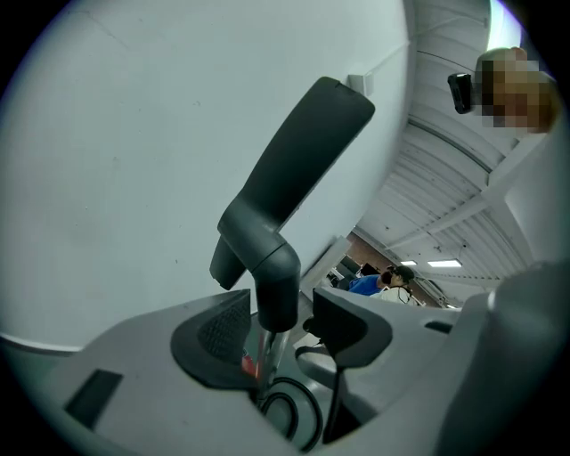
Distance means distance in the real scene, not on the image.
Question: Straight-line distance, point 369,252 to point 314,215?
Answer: around 623.0 centimetres

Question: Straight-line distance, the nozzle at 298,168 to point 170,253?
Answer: around 31.1 centimetres

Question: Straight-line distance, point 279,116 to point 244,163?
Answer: around 11.8 centimetres

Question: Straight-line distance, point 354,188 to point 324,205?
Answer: around 34.7 centimetres

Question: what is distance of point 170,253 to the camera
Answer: around 23.3 centimetres

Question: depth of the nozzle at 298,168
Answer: around 7.8 centimetres

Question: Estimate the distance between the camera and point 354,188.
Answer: around 81.2 centimetres

